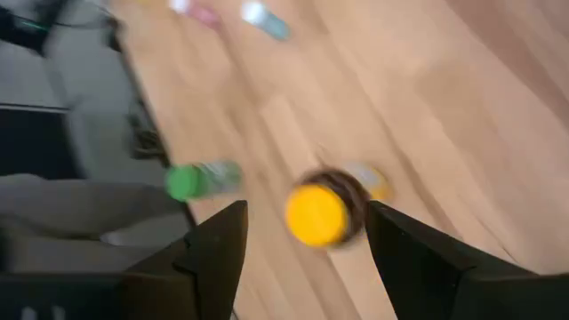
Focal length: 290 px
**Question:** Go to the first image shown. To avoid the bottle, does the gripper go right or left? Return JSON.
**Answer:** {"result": "right"}

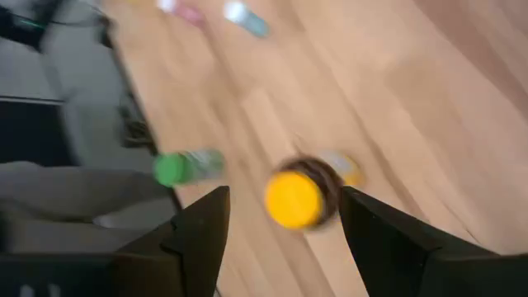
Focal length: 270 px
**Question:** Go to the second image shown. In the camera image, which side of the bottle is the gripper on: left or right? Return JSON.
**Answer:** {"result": "right"}

